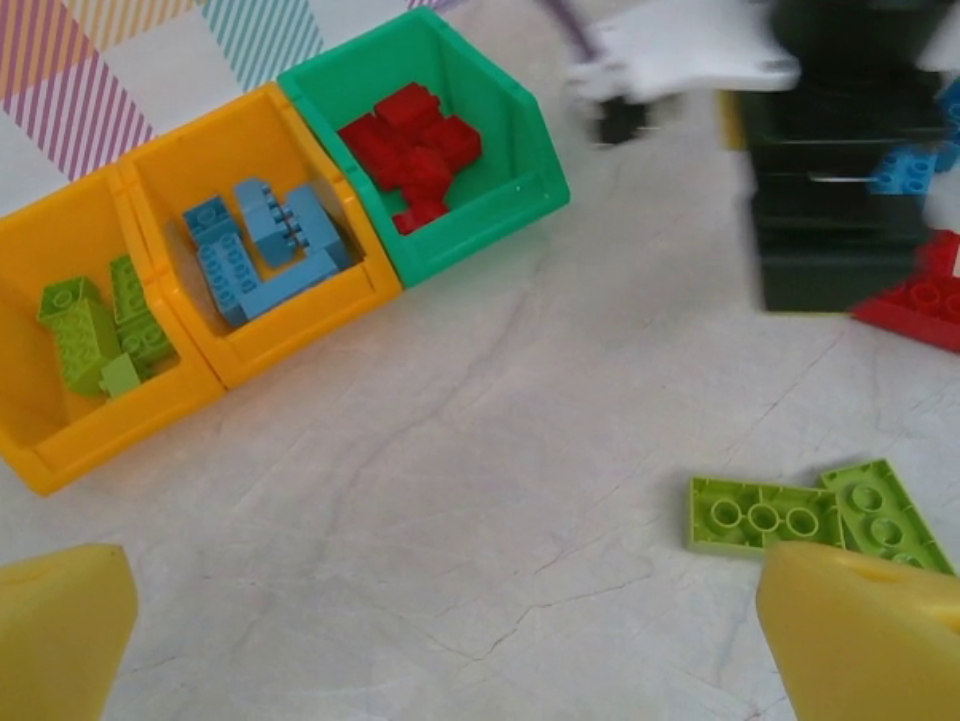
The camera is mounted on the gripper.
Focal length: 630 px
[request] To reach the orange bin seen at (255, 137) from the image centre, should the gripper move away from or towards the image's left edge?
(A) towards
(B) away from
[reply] (A)
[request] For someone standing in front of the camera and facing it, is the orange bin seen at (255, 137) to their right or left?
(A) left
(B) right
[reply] (B)
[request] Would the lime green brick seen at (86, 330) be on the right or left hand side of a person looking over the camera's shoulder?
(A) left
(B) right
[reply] (A)
